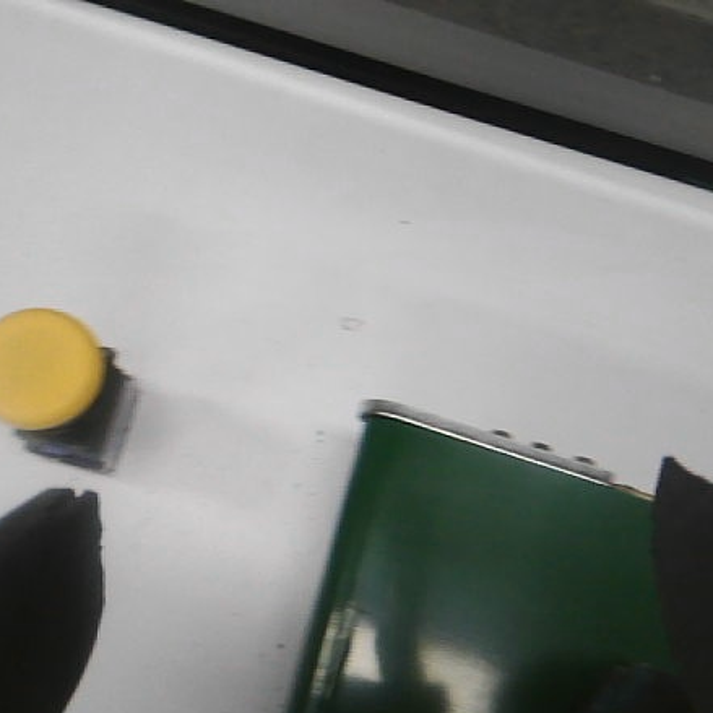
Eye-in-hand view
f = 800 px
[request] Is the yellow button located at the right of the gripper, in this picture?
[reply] No.
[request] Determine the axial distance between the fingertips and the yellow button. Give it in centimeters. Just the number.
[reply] 13.0
